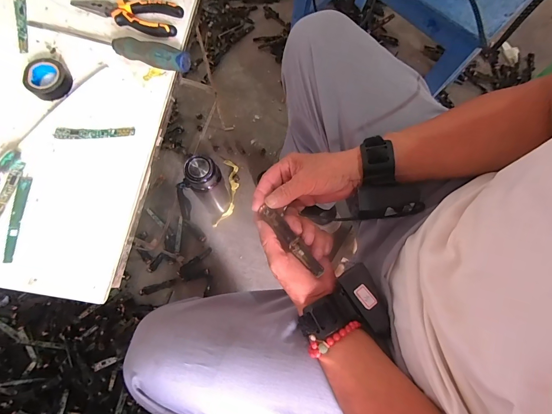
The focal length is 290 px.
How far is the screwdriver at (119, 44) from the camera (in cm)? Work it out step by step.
Edges: (27, 23), (191, 63)
Actual size across the view ~ 22.7 cm
Apparent size = sqrt((191 - 27)**2 + (63 - 23)**2) = 169 px
Depth = focal length * actual size / apparent size = 290 * 22.7 / 169 = 39.0 cm
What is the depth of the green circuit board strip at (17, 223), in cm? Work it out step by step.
Edges: (26, 177), (5, 263)
Actual size across the view ~ 10.2 cm
Apparent size = sqrt((26 - 5)**2 + (263 - 177)**2) = 89 px
Depth = focal length * actual size / apparent size = 290 * 10.2 / 89 = 33.2 cm
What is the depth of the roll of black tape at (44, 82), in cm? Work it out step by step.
Edges: (22, 80), (72, 80)
Actual size across the view ~ 6.6 cm
Apparent size = 72 - 22 = 50 px
Depth = focal length * actual size / apparent size = 290 * 6.6 / 50 = 38.3 cm
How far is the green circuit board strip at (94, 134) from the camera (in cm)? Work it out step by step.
Edges: (53, 134), (135, 133)
Actual size across the view ~ 10.3 cm
Apparent size = sqrt((135 - 53)**2 + (134 - 133)**2) = 82 px
Depth = focal length * actual size / apparent size = 290 * 10.3 / 82 = 36.4 cm
